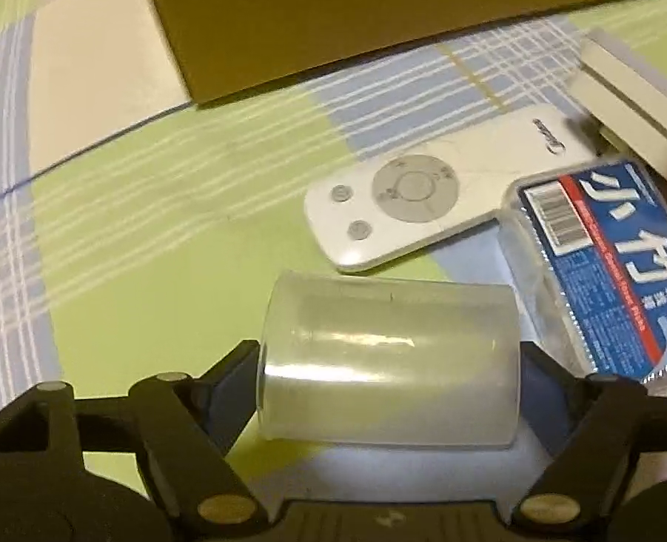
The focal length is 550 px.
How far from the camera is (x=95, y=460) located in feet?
0.56

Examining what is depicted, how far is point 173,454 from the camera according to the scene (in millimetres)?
78

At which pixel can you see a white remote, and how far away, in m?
(440, 196), 0.193 m

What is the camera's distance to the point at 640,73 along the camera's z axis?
6.14 inches

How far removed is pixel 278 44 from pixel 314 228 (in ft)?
0.31

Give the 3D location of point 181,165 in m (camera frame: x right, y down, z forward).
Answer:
(-0.068, -0.045, 0.235)

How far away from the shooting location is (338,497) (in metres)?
0.16

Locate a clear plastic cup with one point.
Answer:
(392, 359)

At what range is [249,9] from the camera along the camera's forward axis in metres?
0.21

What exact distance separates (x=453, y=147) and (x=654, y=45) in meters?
0.15

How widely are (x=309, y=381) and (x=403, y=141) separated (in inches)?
4.87

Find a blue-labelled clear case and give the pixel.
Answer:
(618,270)

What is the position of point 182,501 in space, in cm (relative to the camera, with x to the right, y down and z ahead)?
(-2.0, 3.0, 6.6)

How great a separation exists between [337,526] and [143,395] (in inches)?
2.06

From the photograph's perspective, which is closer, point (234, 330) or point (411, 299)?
point (411, 299)

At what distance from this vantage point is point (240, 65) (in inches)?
9.18

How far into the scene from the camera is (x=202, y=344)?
0.19 metres

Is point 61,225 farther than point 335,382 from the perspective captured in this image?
Yes

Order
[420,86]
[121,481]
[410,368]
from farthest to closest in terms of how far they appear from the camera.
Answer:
[420,86] → [121,481] → [410,368]

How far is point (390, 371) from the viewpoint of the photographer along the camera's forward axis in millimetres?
142
